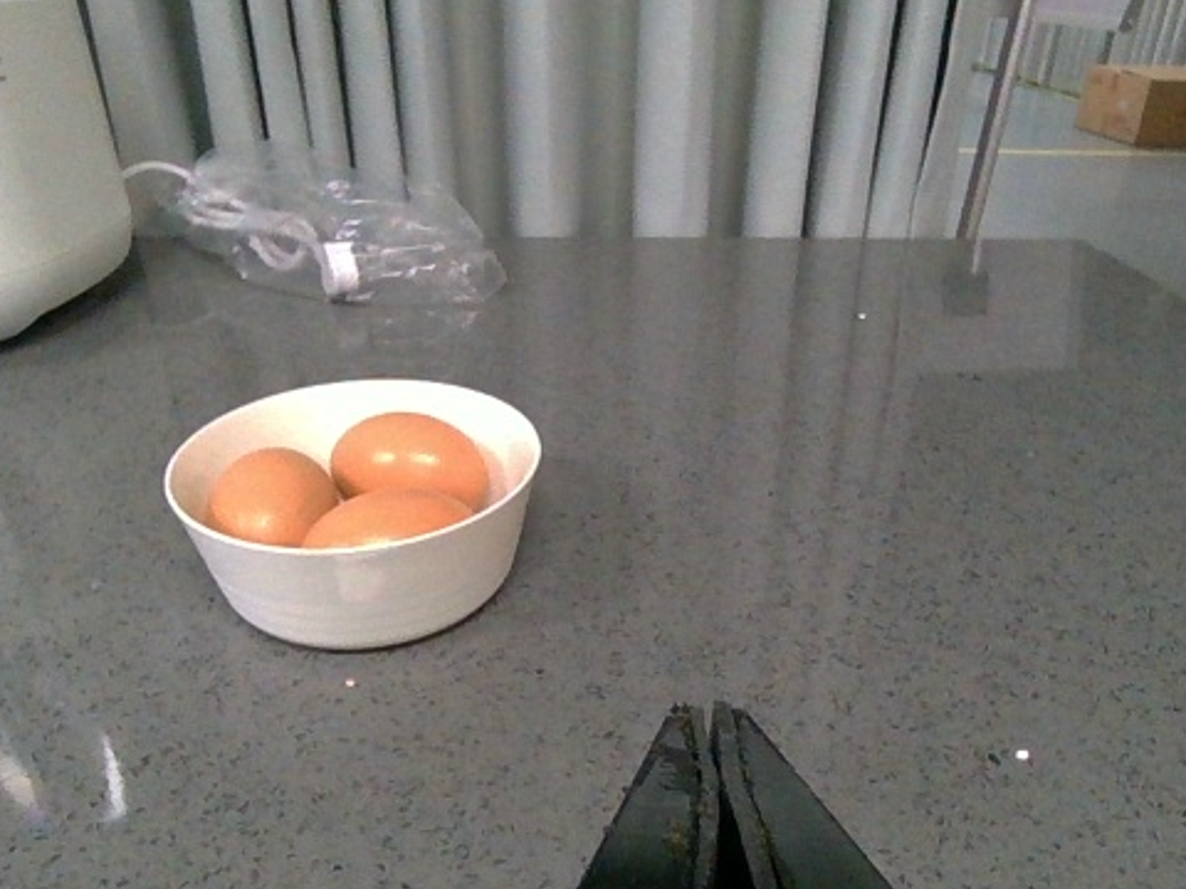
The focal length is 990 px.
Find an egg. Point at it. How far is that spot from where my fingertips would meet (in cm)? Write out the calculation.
Where the fingertips would meet: pixel (681, 736), depth ≈ 10.0 cm
Egg: pixel (391, 448), depth ≈ 34.5 cm
Ahead = object depth − fingertip depth = 34.5 − 10.0 = 24.5 cm
Right of the fingertips ≈ -8.2 cm
Down from the fingertips ≈ -4.6 cm
Straight-line distance = √(ahead² + right² + down²) = √(24.5² + (-8.2)² + (-4.6)²) = 26.2 cm
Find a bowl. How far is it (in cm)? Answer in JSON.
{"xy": [396, 591], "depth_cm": 29.1}
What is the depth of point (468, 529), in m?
0.291
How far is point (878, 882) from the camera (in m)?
0.074
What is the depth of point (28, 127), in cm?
49.3
